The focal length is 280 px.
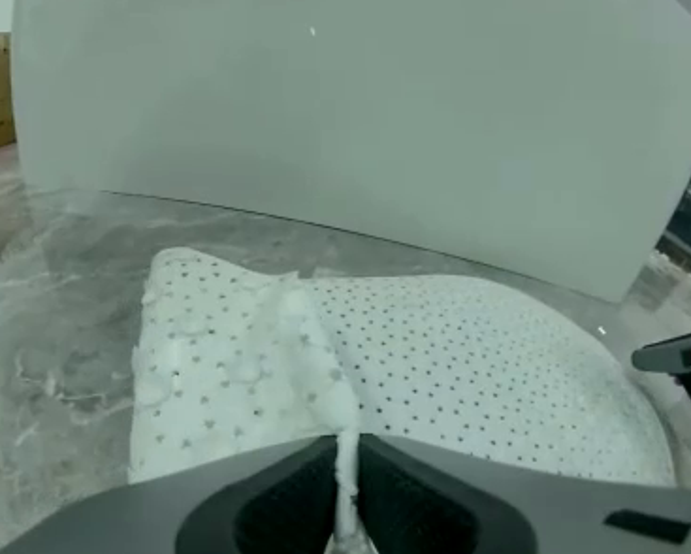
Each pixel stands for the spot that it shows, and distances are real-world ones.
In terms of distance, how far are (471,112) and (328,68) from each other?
19.5 cm

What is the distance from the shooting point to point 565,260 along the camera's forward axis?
0.43m

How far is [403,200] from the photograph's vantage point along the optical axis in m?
0.41

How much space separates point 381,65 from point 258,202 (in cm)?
26.2

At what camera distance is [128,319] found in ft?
0.67

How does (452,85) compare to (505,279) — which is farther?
(505,279)

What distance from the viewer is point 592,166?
0.34 meters

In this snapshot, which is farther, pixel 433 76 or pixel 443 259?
pixel 443 259

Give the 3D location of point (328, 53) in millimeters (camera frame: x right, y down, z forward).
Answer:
(-22, -288, 318)

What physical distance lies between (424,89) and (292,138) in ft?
0.62

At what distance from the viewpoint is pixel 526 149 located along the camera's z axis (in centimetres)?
35.1

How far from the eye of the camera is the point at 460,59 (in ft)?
1.00

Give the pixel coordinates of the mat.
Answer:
[464, 366]

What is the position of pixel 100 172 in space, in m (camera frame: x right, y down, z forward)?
(-0.446, -0.201, 0.415)

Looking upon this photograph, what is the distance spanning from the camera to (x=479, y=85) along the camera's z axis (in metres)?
0.32

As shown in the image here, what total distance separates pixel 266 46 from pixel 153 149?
0.24 m

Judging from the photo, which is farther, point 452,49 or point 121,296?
point 452,49

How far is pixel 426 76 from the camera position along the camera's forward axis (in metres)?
0.32
